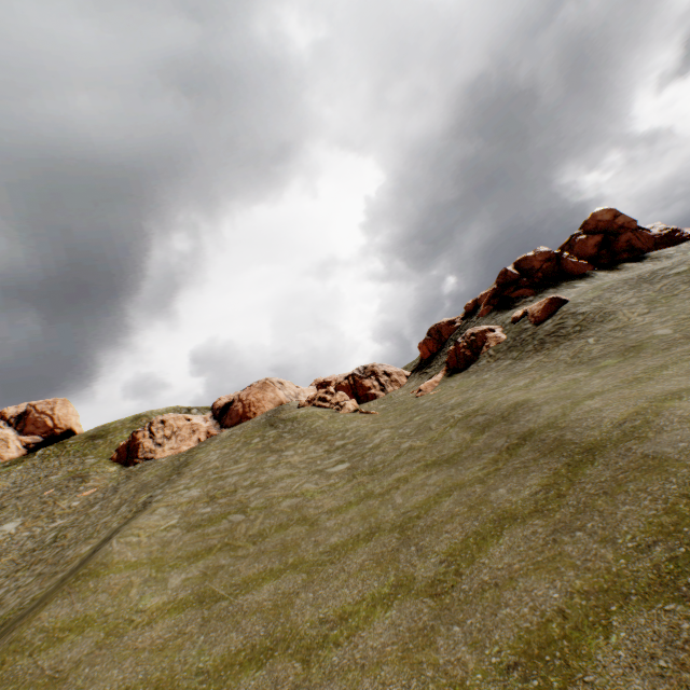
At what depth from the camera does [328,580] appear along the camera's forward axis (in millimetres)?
9656

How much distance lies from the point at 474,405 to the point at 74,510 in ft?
122

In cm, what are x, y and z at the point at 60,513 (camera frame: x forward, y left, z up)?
(3234, 2663, -1582)

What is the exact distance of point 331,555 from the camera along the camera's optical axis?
35.7ft

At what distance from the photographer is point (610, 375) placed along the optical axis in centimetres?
1402

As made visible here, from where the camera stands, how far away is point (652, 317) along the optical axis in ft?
60.5

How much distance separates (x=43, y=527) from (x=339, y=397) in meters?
28.8

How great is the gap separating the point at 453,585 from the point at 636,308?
21096mm

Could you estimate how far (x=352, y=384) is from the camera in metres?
44.8

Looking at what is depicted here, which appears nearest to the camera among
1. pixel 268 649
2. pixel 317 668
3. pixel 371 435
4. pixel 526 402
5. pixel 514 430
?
pixel 317 668

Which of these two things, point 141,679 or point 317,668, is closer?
point 317,668

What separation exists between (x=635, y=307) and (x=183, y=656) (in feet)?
86.9

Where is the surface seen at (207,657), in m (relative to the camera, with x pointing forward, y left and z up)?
(8.32, 3.32, -7.53)

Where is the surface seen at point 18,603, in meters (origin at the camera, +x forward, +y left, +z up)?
(16.75, 15.83, -12.54)

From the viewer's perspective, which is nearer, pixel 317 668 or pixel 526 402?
pixel 317 668

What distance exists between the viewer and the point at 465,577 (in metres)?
7.52

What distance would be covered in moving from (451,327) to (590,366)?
2918cm

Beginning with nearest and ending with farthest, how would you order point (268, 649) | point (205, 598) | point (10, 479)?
point (268, 649) → point (205, 598) → point (10, 479)

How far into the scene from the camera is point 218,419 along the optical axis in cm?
4950

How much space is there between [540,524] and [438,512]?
3.36 meters

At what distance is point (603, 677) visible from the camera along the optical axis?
14.8 feet

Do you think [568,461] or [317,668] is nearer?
[317,668]

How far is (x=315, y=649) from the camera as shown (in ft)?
24.3
